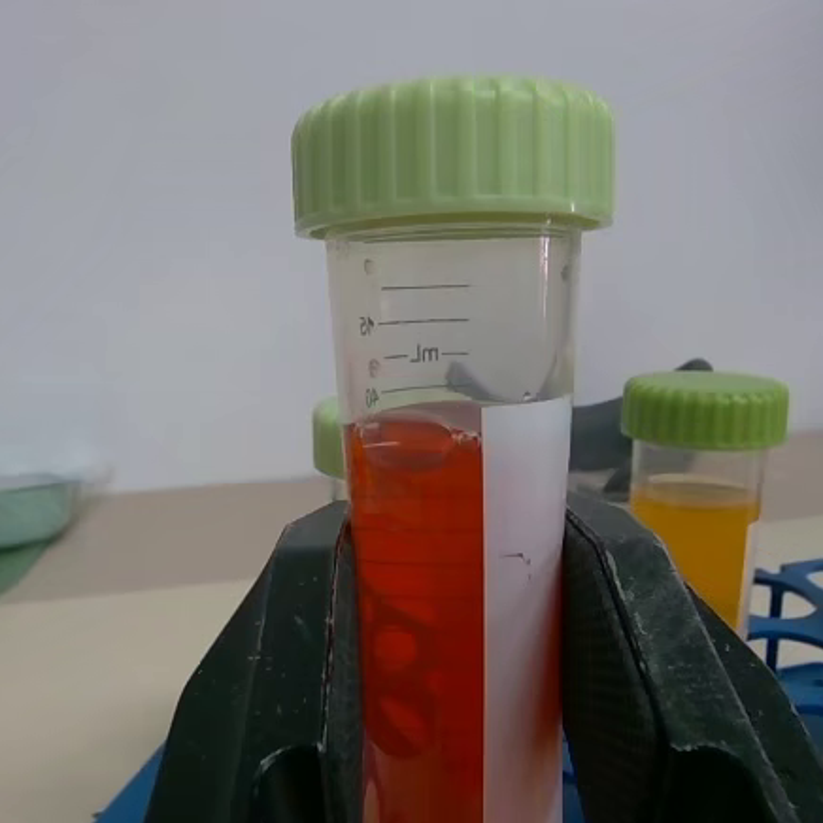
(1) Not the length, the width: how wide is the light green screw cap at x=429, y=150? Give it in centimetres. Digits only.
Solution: 1.2
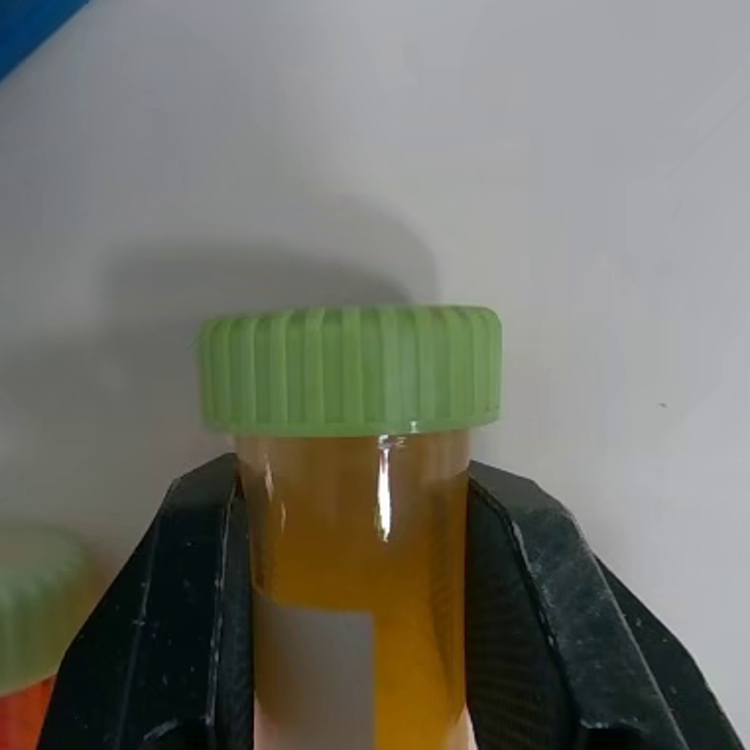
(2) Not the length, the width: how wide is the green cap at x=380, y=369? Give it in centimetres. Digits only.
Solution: 1.3
